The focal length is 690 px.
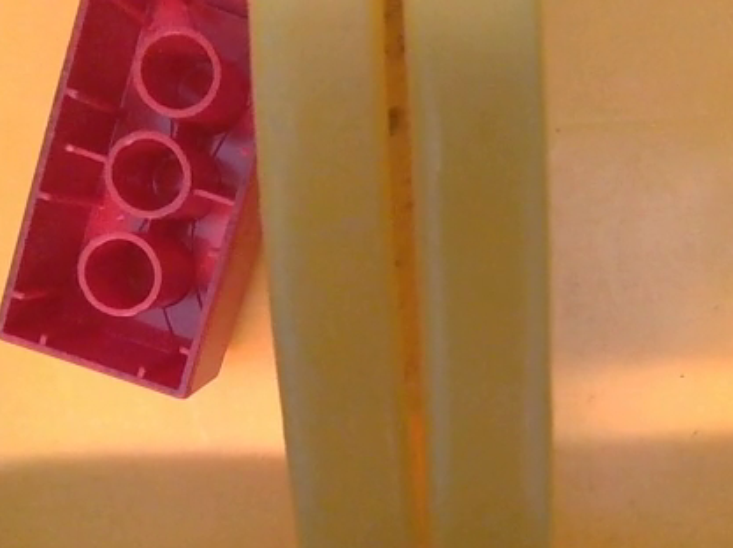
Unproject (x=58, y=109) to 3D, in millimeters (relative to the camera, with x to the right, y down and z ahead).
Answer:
(-47, -25, 114)

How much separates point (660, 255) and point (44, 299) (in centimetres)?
10.9

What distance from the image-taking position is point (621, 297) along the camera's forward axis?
12.6 cm

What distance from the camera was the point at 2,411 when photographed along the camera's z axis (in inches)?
5.51

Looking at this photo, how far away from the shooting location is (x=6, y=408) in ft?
0.459

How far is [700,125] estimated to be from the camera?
0.123 m

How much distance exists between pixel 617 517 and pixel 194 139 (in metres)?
0.105

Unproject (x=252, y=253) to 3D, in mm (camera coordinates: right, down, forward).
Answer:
(-20, -3, 128)

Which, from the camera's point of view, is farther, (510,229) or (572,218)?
(572,218)

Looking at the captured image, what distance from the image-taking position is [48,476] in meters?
0.139

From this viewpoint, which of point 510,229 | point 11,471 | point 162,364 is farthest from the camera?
point 11,471

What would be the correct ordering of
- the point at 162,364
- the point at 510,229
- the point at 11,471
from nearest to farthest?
the point at 510,229, the point at 162,364, the point at 11,471

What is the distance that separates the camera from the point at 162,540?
0.450ft

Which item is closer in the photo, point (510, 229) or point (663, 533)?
point (510, 229)

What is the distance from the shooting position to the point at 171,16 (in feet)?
0.411

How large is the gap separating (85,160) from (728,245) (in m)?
0.115

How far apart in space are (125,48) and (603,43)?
0.083 metres

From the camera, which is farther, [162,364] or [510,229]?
[162,364]

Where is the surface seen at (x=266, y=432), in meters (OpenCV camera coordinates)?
(-0.019, 0.031, 0.134)

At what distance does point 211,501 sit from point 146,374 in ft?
0.116

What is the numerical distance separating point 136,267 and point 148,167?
0.017 metres

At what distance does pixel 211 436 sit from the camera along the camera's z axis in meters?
0.135

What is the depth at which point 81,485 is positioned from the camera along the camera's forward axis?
0.455 ft
